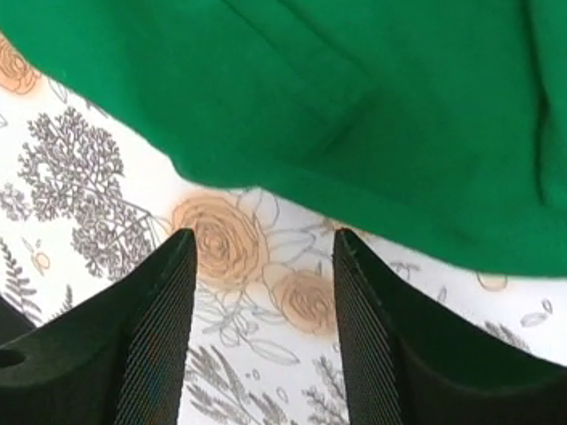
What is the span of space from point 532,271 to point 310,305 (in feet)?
0.262

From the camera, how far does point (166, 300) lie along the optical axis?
0.348 ft

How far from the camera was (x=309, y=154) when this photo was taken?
0.646ft

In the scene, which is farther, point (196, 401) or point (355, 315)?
point (196, 401)

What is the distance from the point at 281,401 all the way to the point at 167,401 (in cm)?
15.7

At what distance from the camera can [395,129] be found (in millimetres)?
186

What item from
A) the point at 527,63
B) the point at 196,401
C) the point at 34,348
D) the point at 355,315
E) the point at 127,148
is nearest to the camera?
the point at 34,348

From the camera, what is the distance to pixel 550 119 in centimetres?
16.1

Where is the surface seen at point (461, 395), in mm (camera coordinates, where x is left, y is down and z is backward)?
(-14, 14, -50)

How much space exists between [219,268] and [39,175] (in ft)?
0.280

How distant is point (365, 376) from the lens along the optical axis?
10.0 cm

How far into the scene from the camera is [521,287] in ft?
0.658

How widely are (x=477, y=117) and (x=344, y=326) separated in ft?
0.259

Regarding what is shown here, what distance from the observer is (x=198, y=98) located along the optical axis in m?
0.199

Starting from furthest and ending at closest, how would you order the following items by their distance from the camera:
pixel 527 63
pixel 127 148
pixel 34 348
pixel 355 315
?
pixel 127 148 → pixel 527 63 → pixel 355 315 → pixel 34 348

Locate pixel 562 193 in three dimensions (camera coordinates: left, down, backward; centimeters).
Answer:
(-7.4, -0.5, -16.8)

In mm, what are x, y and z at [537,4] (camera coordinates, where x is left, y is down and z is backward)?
(-61, -50, -148)

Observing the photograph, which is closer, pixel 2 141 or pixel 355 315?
pixel 355 315

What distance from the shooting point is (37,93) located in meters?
0.238

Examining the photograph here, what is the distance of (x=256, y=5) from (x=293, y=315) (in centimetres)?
11.4

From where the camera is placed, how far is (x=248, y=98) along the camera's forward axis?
0.190 m

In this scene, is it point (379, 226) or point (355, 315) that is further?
point (379, 226)

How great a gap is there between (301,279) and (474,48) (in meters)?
0.103
